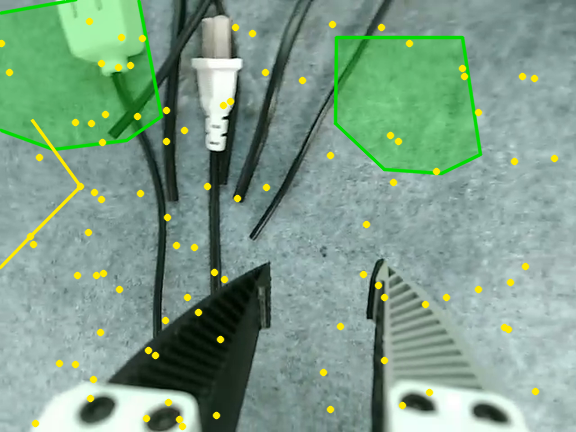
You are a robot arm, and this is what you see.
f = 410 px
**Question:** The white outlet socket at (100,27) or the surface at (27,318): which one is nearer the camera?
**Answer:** the white outlet socket at (100,27)

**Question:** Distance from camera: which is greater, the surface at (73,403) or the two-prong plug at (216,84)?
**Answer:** the two-prong plug at (216,84)

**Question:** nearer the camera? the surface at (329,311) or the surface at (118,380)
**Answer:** the surface at (118,380)

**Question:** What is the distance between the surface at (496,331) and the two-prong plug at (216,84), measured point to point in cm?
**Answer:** 15 cm

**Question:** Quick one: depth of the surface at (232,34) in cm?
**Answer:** 17 cm

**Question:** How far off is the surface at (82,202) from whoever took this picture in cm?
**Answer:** 19 cm

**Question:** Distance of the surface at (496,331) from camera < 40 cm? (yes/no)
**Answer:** yes

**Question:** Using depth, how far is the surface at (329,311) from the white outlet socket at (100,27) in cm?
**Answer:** 15 cm

